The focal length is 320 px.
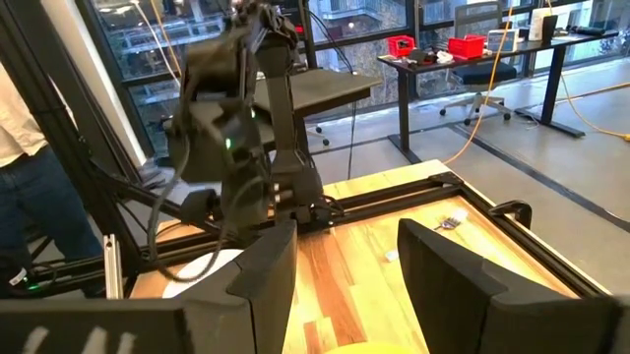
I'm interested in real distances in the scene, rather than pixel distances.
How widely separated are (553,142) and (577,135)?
21.8 cm

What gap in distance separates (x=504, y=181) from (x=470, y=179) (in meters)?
0.230

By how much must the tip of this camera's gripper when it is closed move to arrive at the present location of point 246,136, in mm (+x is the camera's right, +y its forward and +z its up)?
(-93, 241, 64)

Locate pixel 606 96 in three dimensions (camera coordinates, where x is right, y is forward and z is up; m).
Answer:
(2.998, 3.306, 0.845)

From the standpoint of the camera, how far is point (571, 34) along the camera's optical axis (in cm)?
253.4

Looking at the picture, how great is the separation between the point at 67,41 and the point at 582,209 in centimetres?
417.5

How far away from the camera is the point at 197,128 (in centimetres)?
31.3

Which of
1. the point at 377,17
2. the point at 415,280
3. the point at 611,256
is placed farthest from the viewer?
the point at 377,17

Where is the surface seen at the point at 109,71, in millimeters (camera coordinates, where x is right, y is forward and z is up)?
(-2111, 3143, 1059)

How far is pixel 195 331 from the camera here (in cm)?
3.8

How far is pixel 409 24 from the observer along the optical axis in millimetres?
3595

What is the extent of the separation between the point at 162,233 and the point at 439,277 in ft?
2.674

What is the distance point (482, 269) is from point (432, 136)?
330.1 cm

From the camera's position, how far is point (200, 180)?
0.336 m

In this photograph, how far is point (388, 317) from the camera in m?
0.487

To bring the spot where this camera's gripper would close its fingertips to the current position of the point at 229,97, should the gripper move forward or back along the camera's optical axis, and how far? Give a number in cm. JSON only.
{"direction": "forward", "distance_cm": 22.8}

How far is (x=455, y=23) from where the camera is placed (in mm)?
3457

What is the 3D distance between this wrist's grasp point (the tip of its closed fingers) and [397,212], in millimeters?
630

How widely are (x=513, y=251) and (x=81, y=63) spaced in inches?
142.06

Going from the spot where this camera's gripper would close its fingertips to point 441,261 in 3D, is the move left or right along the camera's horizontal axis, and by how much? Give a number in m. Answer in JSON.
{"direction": "right", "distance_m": 0.018}

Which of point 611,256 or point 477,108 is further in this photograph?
point 477,108

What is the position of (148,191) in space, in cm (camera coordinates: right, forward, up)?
(-32.6, 59.6, -2.6)

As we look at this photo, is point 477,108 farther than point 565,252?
Yes

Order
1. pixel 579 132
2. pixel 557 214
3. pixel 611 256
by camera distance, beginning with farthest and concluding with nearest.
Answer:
1. pixel 579 132
2. pixel 557 214
3. pixel 611 256

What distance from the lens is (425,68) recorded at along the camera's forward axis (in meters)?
2.248

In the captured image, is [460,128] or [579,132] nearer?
[579,132]

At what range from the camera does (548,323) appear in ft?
0.146
